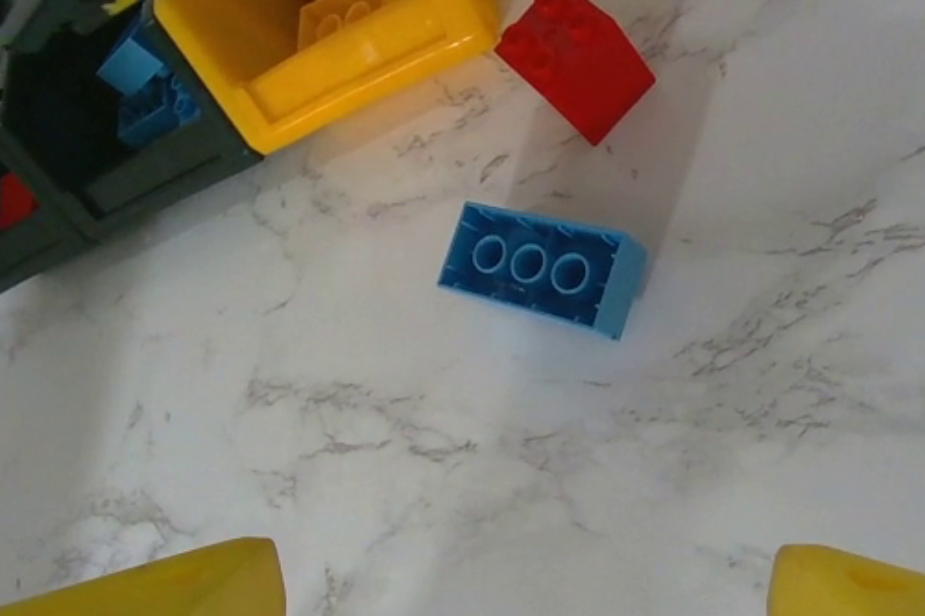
Query: gripper pushed 80mm where it points... still short of the blue brick at pixel (541, 270)?
Result: yes
Query: Looking down from my wrist, is the red brick at pixel (573, 56) off to my left?
Result: no
Query: In the direction the gripper is pointing, how far off is the red brick at pixel (573, 56)?
Result: about 166mm
Query: How far to the left or right of where the gripper is pointing is the blue brick at pixel (541, 270)?
Result: right 4mm
